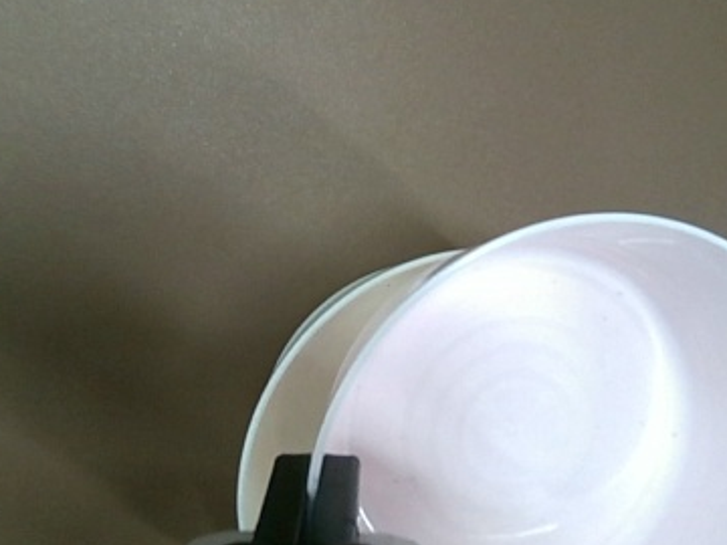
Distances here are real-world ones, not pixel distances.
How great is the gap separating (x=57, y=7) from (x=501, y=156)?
0.132 metres

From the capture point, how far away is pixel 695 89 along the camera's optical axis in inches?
9.76

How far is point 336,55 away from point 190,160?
0.165 feet

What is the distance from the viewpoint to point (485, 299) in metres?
0.192

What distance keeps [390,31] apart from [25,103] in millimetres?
101

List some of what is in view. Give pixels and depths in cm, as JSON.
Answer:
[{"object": "white bowl", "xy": [318, 372], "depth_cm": 21.3}]

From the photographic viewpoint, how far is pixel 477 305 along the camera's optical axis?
0.193 m

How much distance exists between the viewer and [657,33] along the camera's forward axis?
0.240 meters

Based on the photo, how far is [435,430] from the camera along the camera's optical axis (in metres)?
0.199

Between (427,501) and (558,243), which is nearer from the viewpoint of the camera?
(558,243)

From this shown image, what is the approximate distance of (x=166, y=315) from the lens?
0.223 m

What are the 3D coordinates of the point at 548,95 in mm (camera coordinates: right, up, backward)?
(57, 54, -236)

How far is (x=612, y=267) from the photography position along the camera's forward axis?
7.23 inches

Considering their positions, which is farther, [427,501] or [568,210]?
[568,210]

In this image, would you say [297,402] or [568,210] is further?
[568,210]

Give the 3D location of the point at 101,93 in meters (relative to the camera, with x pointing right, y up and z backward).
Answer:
(-0.070, 0.048, -0.205)

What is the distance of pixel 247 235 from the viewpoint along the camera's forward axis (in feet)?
0.733
